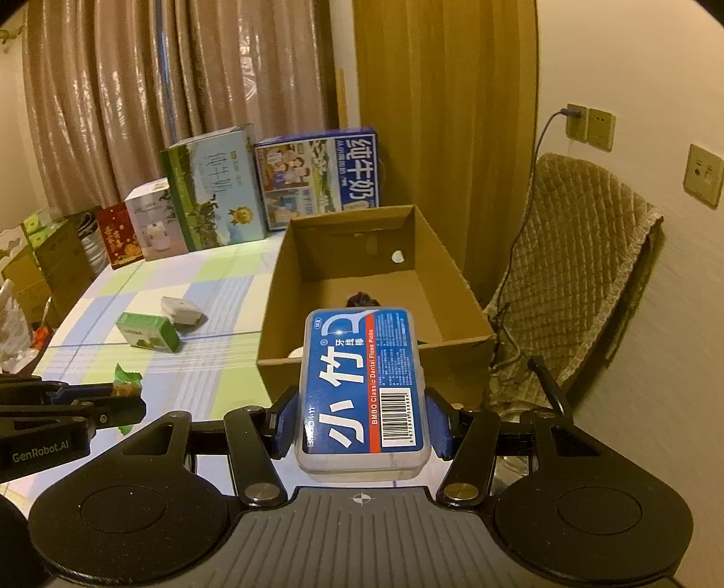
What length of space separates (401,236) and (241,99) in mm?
1279

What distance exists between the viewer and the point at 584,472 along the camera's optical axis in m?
0.055

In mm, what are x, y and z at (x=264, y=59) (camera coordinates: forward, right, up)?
(1186, -443, 1155)

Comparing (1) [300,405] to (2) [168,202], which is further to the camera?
(2) [168,202]

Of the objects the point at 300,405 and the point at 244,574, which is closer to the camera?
the point at 244,574

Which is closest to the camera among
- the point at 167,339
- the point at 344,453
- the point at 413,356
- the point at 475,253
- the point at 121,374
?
the point at 344,453

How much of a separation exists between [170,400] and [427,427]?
1.378 feet

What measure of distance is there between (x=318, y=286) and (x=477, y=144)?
595mm

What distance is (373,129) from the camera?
2.213ft

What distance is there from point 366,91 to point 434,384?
708 mm

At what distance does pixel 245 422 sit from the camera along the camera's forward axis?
88 mm

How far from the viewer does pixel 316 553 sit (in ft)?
0.139

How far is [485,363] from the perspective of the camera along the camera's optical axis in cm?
30.1

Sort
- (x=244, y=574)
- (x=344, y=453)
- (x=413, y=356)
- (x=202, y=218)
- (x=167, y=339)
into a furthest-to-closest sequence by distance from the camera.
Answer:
(x=202, y=218), (x=167, y=339), (x=413, y=356), (x=344, y=453), (x=244, y=574)

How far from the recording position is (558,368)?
2.334ft

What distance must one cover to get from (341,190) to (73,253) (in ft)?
4.375

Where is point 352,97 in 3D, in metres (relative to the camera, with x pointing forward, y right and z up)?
(0.840, -0.025, 0.624)

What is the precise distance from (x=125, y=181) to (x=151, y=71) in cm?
60.2

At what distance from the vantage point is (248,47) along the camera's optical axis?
110.8cm

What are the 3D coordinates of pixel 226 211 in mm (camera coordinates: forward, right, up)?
(714, -311, 234)

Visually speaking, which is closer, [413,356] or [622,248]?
[413,356]

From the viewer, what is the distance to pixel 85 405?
0.450 feet

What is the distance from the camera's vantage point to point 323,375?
5.23 inches
